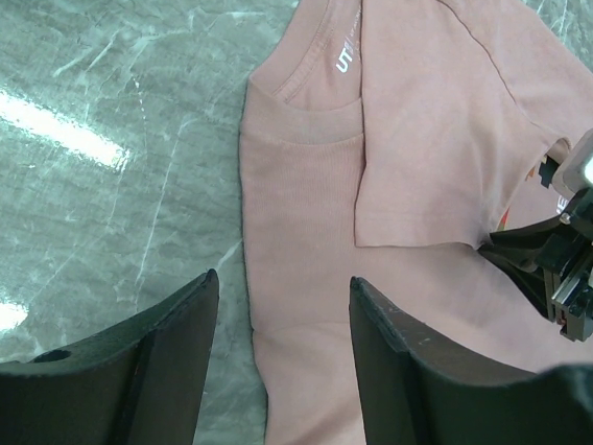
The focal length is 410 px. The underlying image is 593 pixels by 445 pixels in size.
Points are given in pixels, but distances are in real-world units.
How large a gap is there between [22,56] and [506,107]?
34.9 centimetres

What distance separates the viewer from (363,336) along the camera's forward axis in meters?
0.116

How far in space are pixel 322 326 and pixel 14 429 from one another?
9.44 inches

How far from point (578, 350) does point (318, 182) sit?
14.32 inches

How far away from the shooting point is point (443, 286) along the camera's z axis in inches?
13.04

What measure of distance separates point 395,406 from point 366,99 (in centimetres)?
24.3

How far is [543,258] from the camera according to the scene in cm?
23.4

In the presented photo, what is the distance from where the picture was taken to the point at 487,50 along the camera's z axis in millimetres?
340

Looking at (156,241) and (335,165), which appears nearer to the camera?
(156,241)

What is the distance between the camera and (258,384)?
0.854 ft

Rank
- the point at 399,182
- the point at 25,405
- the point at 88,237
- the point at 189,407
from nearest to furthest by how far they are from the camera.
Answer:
the point at 25,405 < the point at 189,407 < the point at 88,237 < the point at 399,182

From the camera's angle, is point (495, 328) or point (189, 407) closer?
point (189, 407)

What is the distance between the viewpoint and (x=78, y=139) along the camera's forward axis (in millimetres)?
212

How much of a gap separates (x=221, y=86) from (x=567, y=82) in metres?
0.349

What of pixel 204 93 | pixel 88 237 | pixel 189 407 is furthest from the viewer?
pixel 204 93

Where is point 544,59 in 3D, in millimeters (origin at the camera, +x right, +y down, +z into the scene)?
(231, -152, 380)

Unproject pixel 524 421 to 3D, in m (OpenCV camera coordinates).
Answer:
(0.023, 0.020, 0.039)

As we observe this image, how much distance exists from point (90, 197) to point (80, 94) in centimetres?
5.3

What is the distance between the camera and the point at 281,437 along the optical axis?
26.5cm

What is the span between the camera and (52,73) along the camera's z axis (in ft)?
0.679

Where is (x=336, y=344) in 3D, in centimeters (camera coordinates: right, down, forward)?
(2.8, 8.6, 28.5)

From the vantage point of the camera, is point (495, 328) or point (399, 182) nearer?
point (399, 182)

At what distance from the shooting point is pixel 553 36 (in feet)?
1.266
